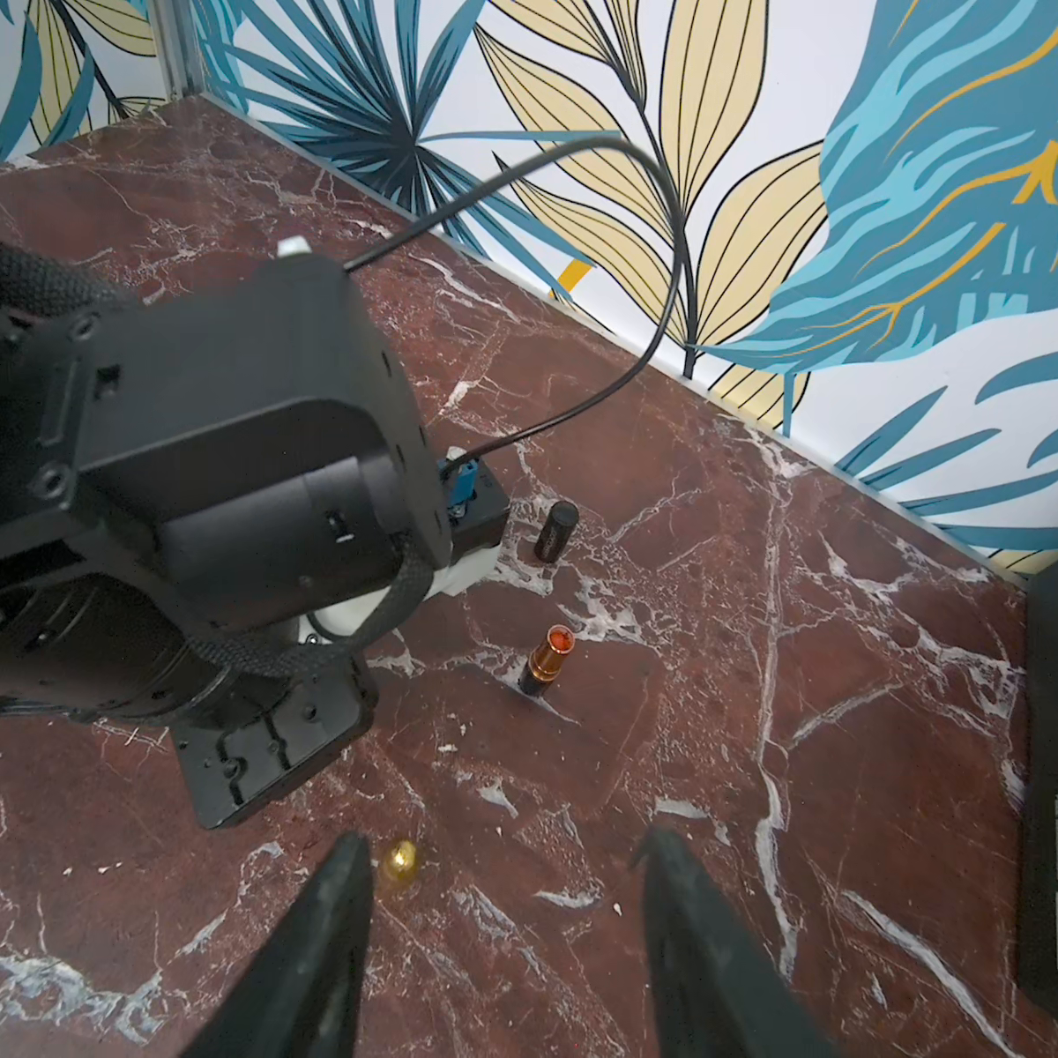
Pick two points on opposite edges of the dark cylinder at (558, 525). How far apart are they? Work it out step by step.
Physical size ≈ 4.8 cm
Edges: (541, 561), (570, 502)
Size in the image = √((570 − 541)² + (561 − 502)²) = 66 px
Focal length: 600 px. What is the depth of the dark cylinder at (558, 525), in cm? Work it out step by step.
Distance from the camera = focal length × physical size / size in the image = 600 × 4.8 / 66 = 43.6 cm
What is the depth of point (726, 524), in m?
0.50
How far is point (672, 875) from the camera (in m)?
0.08
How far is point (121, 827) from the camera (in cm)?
30.1
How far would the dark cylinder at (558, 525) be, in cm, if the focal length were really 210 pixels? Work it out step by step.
Distance from the camera = focal length × physical size / size in the image = 210 × 4.8 / 66 = 15.3 cm
